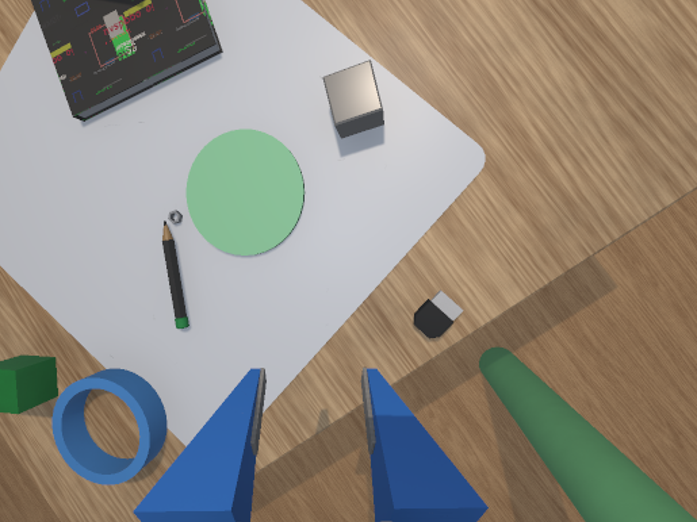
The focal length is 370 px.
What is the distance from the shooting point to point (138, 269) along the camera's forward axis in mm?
308

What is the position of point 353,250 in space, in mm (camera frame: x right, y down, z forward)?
(3, -7, 286)

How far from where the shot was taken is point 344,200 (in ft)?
0.937

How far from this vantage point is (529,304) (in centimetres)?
94.1

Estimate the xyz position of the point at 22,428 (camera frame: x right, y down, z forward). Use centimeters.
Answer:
(-31.8, 16.3, 33.2)

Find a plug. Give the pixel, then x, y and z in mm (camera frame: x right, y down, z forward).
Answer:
[436,315], at (62, 40, 270)

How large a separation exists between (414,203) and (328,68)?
0.120 m

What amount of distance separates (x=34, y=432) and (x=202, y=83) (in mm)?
361

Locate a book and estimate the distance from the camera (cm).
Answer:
(119, 30), 28.8 cm

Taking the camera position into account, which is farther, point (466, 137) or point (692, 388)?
point (692, 388)

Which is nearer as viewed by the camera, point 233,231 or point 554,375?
point 233,231

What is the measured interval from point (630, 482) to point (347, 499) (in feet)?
2.641

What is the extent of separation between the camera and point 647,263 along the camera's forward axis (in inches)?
35.77

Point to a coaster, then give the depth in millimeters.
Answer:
[245,192], 290 millimeters

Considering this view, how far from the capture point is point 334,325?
0.953 feet

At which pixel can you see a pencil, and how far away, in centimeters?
[175,279], 29.5 centimeters

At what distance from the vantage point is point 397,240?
282 mm

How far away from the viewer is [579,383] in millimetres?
935

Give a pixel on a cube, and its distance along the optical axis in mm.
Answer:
(355, 99), 249 mm

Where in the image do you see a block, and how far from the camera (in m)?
[18,383], 0.288 m

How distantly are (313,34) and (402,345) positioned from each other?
0.244 meters

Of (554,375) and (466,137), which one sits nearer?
(466,137)

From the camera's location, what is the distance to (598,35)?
26.4 centimetres
